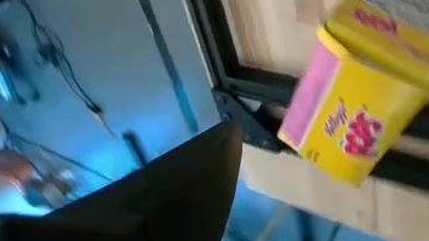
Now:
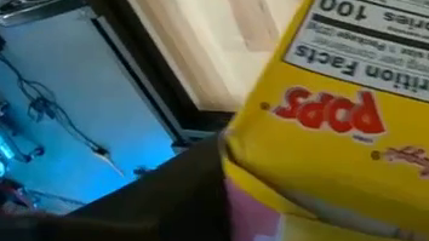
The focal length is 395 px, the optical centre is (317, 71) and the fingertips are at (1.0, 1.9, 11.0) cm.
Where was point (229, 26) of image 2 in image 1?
out of view
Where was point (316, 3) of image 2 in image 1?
out of view
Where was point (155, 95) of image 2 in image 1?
[212, 43]
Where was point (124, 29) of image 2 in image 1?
out of view
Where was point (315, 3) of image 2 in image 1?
out of view
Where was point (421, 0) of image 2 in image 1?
out of view
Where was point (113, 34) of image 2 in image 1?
out of view
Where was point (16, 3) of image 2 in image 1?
out of view
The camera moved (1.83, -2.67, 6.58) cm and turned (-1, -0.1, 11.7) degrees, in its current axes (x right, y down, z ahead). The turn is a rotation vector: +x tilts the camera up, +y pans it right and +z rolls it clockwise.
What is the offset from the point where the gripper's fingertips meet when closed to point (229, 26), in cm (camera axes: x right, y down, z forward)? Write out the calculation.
Match in image 1: out of view, so can't triangulate
Estimated depth ≈ 22.1 cm
Right of the camera = (x − centre x) × depth ÷ focal length = (229 − 317) × 22.1 ÷ 395 = -4.9 cm
Down from the camera = (y − centre y) × depth ÷ focal length = (26 − 71) × 22.1 ÷ 395 = -2.5 cm
Offset = (right, down, depth) − fingertips = (-4.9, -2.5, 22.1) − (1.0, 1.9, 11.0) = (-5.9, -4.4, 11.1) cm
Would closing now pinch that exact spot? no
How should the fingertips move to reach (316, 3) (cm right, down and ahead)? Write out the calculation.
Match in image 1: out of view, so can't triangulate
Estimated depth ≈ 9.1 cm
Right of the camera = (x − centre x) × depth ÷ focal length = (316 − 317) × 9.1 ÷ 395 = 0.0 cm
Down from the camera = (y − centre y) × depth ÷ focal length = (3 − 71) × 9.1 ÷ 395 = -1.6 cm
Offset = (right, down, depth) − fingertips = (0.0, -1.6, 9.1) − (1.0, 1.9, 11.0) = (-1.0, -3.5, -1.9) cm
Would closing now pinch that exact spot? no
